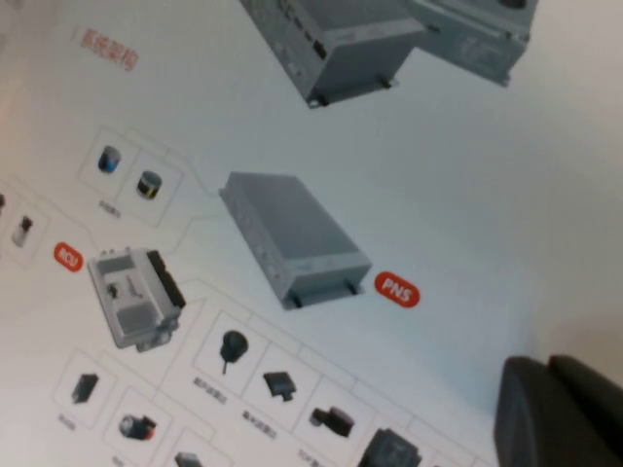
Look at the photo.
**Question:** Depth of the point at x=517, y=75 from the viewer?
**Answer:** Looks like 13.5 cm.

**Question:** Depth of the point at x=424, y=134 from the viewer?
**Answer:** Looks like 14.1 cm.

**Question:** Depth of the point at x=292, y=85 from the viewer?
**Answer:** Looks like 15.0 cm.

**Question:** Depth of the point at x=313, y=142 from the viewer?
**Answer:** Looks like 15.0 cm.

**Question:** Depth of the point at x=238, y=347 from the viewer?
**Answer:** Looks like 14.9 cm.

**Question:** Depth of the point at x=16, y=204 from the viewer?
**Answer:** Looks like 17.3 cm.

